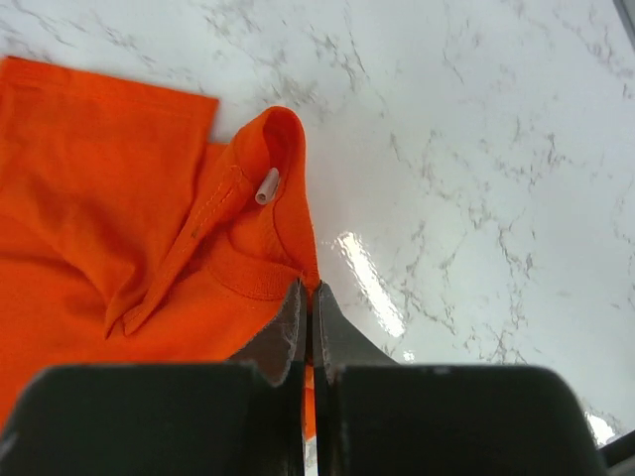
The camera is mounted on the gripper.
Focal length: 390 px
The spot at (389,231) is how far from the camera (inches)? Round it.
About 12 in
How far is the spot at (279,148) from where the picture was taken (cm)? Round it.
About 23 cm
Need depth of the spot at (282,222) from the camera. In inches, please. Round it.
About 9 in
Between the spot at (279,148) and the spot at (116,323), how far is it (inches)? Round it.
About 6 in
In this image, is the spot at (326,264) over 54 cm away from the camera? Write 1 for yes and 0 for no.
0
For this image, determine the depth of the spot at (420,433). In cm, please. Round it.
About 3 cm
